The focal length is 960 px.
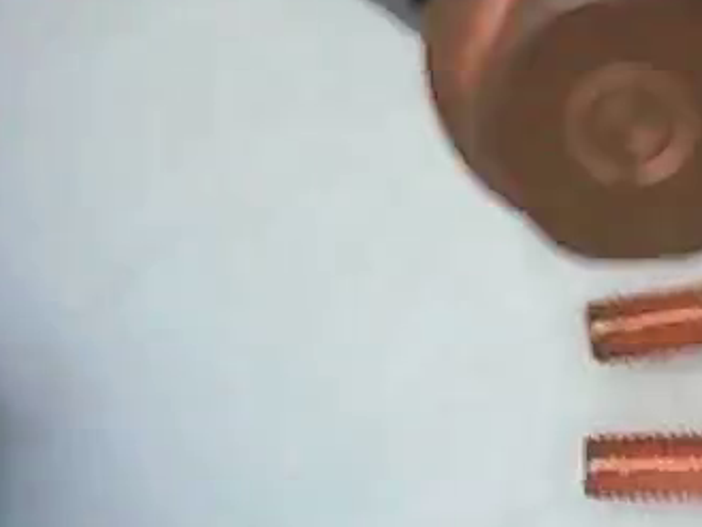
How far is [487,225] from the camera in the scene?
0.28 metres

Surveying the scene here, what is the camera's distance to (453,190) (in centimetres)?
28.7

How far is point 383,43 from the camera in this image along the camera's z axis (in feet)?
0.96

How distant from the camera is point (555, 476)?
10.93 inches

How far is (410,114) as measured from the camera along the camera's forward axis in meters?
0.29

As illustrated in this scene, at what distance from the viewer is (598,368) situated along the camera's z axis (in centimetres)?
27.7

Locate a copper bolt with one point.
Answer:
(641, 62)

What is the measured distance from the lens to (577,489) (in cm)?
27.6

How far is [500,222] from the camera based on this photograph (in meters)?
0.28
